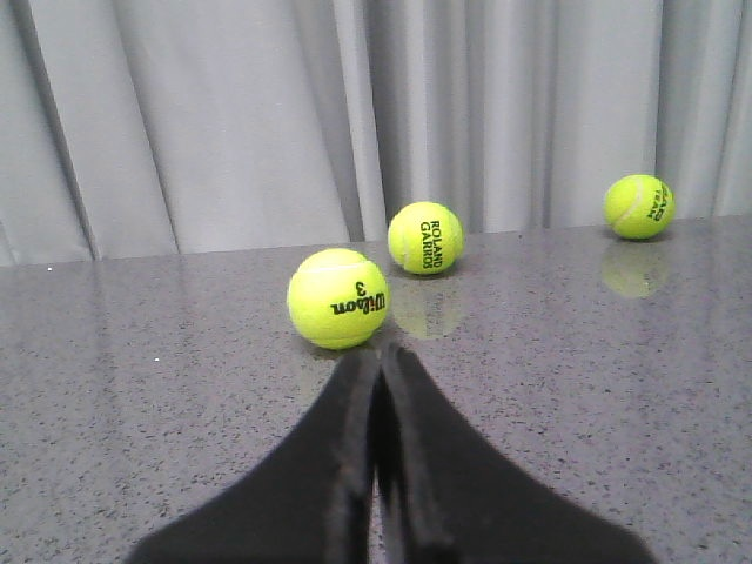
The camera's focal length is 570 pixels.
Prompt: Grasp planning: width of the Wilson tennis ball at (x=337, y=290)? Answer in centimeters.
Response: approximately 6.6 centimeters

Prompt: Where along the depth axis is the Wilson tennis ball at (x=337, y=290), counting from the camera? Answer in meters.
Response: approximately 0.362 meters

